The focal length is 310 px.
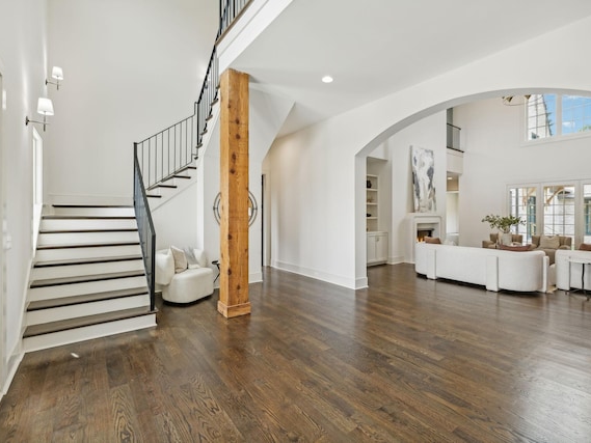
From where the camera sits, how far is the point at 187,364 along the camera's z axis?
2752 mm

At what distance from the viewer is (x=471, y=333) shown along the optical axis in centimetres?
335

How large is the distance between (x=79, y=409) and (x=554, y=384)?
3.47 metres

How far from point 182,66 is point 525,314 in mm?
7958

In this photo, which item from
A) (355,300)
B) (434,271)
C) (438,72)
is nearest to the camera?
(438,72)

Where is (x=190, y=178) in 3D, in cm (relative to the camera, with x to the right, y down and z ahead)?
(-188, -77, 561)

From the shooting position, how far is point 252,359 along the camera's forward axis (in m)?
2.83

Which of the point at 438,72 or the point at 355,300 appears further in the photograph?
the point at 355,300

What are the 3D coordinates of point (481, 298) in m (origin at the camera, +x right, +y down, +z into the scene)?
(2.93, 1.21, 4.77)

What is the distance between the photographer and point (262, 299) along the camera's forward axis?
481 cm

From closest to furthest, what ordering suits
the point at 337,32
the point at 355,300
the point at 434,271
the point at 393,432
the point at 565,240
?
the point at 393,432 → the point at 337,32 → the point at 355,300 → the point at 434,271 → the point at 565,240

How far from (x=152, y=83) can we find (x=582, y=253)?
877cm

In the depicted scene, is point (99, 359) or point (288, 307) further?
point (288, 307)

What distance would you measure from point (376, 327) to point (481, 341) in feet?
3.52

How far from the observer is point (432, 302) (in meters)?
4.57

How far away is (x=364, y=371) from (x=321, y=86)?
149 inches

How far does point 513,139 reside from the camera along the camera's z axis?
9525 millimetres

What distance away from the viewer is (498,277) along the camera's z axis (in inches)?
203

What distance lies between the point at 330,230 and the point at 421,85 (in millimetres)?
2911

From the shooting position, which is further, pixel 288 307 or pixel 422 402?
pixel 288 307

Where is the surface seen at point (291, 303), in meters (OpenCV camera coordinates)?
(-0.06, 1.22, 4.58)

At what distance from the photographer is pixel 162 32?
22.5ft

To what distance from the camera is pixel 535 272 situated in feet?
16.1
